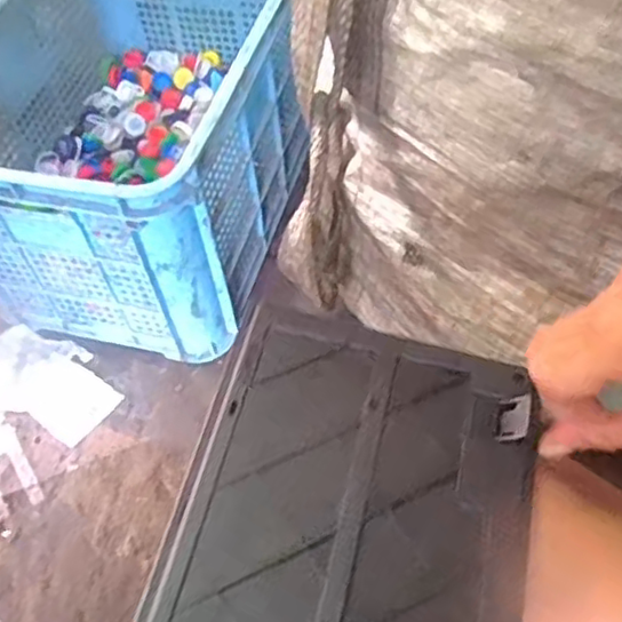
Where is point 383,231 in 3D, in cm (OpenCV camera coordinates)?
(7.6, -8.2, 76.9)

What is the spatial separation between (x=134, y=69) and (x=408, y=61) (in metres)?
0.695

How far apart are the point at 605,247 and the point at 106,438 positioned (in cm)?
61.8

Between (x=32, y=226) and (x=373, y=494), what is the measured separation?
2.027 ft

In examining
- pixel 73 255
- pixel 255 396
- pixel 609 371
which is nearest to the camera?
pixel 609 371

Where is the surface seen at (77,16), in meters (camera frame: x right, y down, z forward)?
(-0.333, -0.417, 1.068)

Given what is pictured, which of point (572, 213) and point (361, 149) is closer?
point (572, 213)

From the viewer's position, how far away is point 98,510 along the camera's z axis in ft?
2.733

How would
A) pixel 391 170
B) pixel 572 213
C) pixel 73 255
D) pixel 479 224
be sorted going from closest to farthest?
pixel 572 213 < pixel 479 224 < pixel 391 170 < pixel 73 255

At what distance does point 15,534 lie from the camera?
0.820 meters

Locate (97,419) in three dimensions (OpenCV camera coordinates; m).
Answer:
(-0.268, 0.137, 0.904)

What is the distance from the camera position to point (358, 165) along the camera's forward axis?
751 millimetres

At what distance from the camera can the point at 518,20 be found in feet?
1.562

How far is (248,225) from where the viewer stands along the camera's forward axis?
95.6 cm

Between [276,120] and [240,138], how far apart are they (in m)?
0.121

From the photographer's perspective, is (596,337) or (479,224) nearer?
(596,337)

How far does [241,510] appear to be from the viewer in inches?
11.95

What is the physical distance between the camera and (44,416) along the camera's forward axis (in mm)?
906

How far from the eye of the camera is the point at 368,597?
0.288 metres

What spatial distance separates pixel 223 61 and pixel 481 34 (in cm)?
71.6

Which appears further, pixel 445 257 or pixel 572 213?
pixel 445 257

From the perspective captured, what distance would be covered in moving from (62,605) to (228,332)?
1.240 ft

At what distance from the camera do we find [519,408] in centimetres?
33.9
